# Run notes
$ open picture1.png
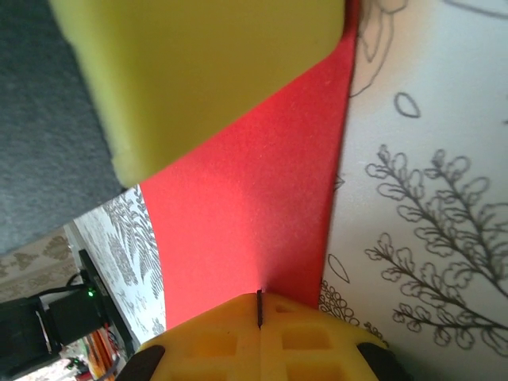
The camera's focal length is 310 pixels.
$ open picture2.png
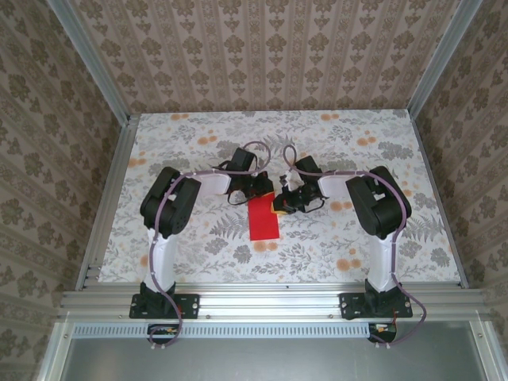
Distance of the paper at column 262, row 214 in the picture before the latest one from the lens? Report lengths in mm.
Depth: 82 mm.
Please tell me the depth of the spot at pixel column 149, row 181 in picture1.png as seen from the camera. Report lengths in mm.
141 mm or so.
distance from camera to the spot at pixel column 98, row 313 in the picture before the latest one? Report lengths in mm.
That's 419 mm.
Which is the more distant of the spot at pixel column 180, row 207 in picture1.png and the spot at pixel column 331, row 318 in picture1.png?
The spot at pixel column 180, row 207 in picture1.png sits farther back.
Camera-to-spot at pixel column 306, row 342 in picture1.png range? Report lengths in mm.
The depth is 71 mm.
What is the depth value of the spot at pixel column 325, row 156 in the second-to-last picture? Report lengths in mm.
It's 61 mm away.
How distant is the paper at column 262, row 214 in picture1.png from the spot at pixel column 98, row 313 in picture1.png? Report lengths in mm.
Around 432 mm.
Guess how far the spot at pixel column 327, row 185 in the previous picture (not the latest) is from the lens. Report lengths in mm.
Approximately 63 mm.
